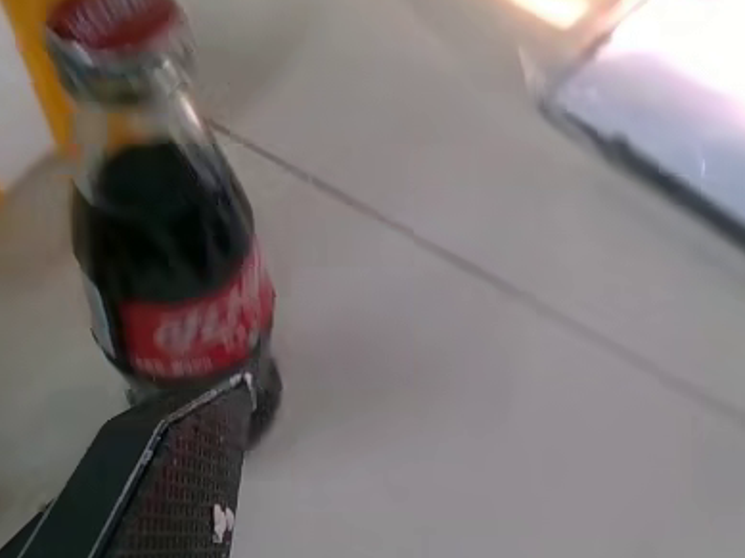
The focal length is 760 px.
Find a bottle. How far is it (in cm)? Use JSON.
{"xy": [165, 234], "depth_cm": 19.1}
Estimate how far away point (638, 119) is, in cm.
41.1
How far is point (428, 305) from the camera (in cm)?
34.5
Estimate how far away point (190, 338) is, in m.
0.212
